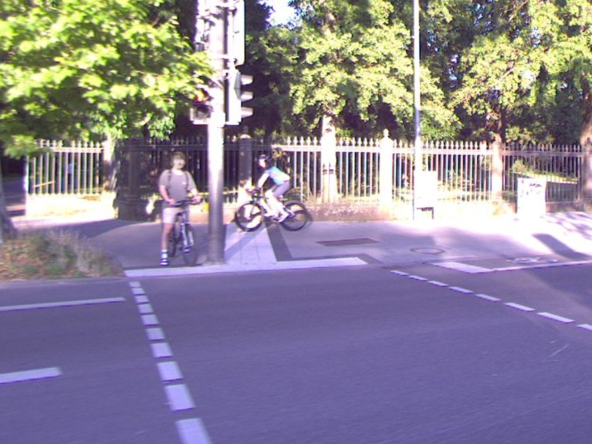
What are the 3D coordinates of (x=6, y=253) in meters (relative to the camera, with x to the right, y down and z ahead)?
(-4.14, 0.40, 11.04)

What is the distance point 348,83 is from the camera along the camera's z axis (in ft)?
61.0

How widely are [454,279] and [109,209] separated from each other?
13827 mm

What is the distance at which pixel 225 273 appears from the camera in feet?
34.9

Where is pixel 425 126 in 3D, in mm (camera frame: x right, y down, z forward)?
(6477, -4537, 33808)

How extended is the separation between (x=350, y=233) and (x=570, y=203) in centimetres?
924

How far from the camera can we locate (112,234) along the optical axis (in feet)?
48.8

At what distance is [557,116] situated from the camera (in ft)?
118

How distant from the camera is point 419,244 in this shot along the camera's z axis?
1351 centimetres

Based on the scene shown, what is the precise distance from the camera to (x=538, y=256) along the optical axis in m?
11.9

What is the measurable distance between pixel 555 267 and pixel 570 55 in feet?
36.1

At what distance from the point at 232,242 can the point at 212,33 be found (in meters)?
3.93

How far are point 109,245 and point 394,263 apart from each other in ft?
17.5

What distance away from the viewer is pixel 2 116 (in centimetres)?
1253

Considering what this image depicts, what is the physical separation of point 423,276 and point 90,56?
5.34 m

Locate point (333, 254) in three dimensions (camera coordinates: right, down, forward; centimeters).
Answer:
(71, 55, 1255)

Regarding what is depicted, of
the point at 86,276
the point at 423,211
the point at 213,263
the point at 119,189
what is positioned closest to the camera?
the point at 86,276

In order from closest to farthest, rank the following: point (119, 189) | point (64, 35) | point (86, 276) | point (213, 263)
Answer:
1. point (64, 35)
2. point (86, 276)
3. point (213, 263)
4. point (119, 189)

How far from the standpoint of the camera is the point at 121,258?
11941 mm

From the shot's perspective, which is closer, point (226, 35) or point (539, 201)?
point (226, 35)

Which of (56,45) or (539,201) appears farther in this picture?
(539,201)

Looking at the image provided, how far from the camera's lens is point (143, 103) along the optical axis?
12.8 meters

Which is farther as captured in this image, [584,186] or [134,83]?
[584,186]
